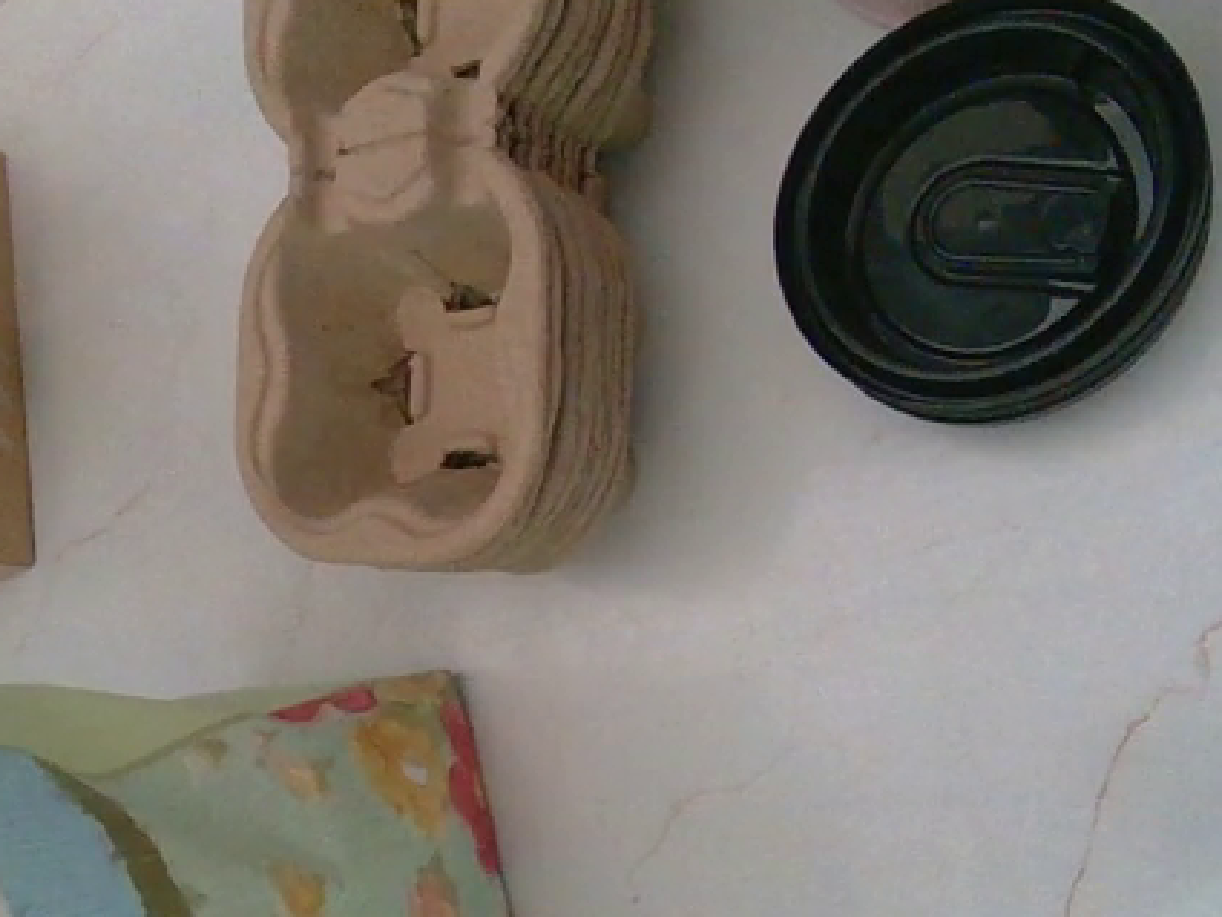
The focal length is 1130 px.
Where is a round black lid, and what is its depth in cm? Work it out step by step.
Pixel: (996, 191)
Edge pixels: (780, 205), (1209, 205)
Size in the image = 1209 - 780 = 429 px
Real size ≈ 8.9 cm
Depth = focal length × real size / size in the image = 1130 × 8.9 / 429 = 23.4 cm
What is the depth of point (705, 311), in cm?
32.7
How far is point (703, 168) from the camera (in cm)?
32.9
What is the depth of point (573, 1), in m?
0.267
